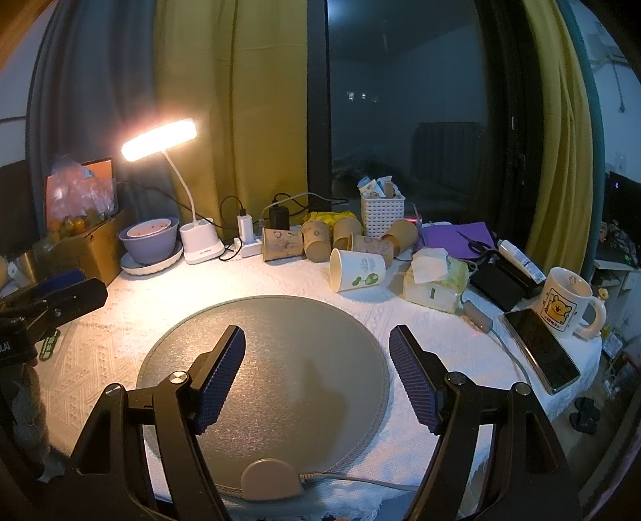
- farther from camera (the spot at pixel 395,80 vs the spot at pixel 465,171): The spot at pixel 465,171
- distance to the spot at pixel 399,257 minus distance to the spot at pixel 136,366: 0.267 m
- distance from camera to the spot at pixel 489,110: 0.689 m
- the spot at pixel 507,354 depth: 0.251 m
